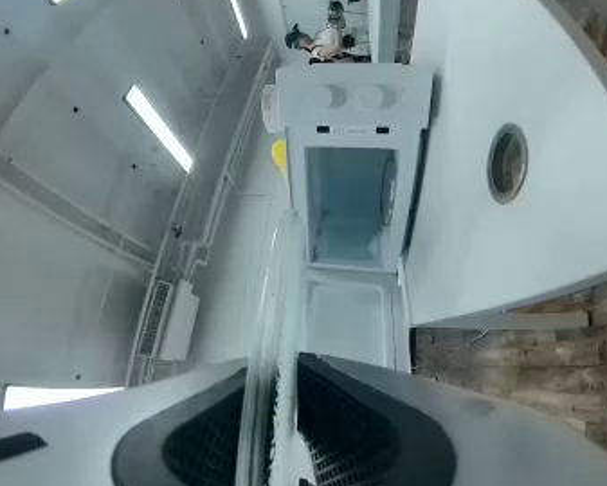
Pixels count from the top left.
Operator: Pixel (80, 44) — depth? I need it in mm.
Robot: 1782 millimetres
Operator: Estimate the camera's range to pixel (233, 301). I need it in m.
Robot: 3.511 metres
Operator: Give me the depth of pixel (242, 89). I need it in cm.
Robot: 392.8 centimetres
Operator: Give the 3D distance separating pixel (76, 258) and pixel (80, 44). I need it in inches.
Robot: 84.0 inches
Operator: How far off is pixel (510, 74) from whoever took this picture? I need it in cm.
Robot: 17.1 centimetres
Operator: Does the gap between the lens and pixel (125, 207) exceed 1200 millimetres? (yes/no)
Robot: yes
